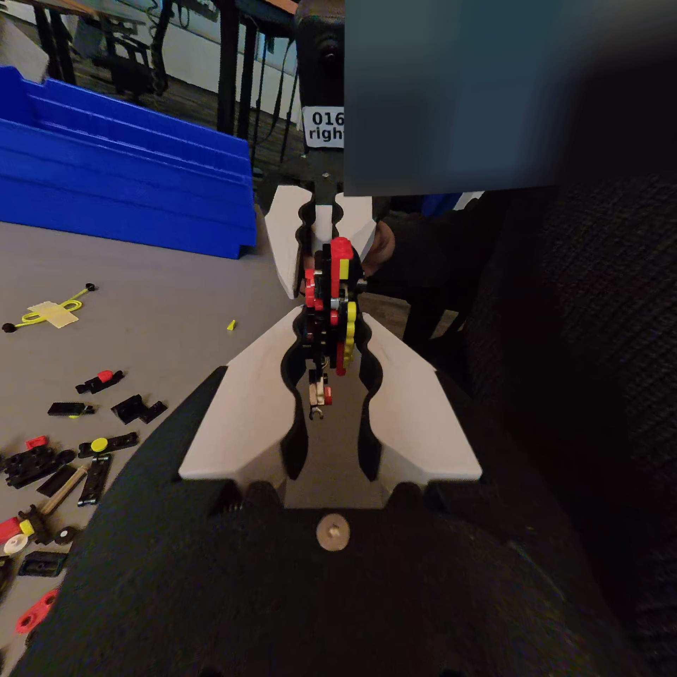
For this image, determine the depth of the grey worktop @ (153, 315). Answer in a sentence. Answer: Measured from the camera, the grey worktop @ (153, 315) is 271 mm away.
camera to the half-built lego model @ (331, 311) longer than camera to the surface at (392, 286)? Yes or no? Answer: no
What is the distance between the half-built lego model @ (331, 311) and the surface at (458, 397), measured point to point? Answer in a sentence. Answer: Taking depth into account, the half-built lego model @ (331, 311) and the surface at (458, 397) are 57 mm apart.
How much distance lies between the grey worktop @ (153, 315) and the surface at (514, 431), point to point? Answer in a sentence. Answer: From the grey worktop @ (153, 315) to the surface at (514, 431) it is 320 mm.
How far from the camera would you say the surface at (514, 431) is? Answer in a sentence. Answer: From where the picture was taken, the surface at (514, 431) is about 197 mm away.
